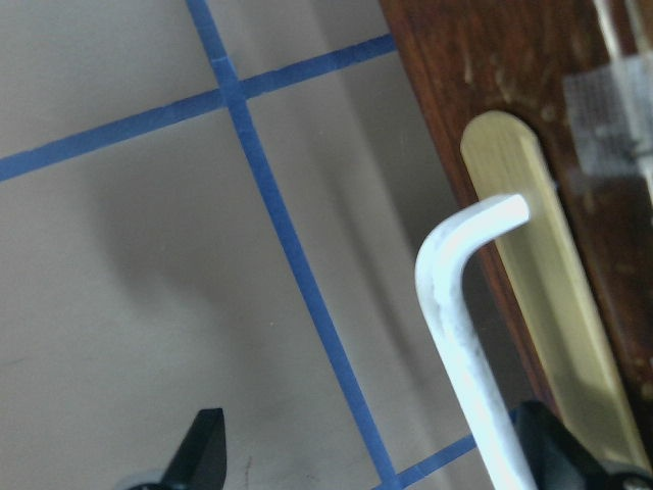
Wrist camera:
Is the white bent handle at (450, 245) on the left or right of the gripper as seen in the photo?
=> right
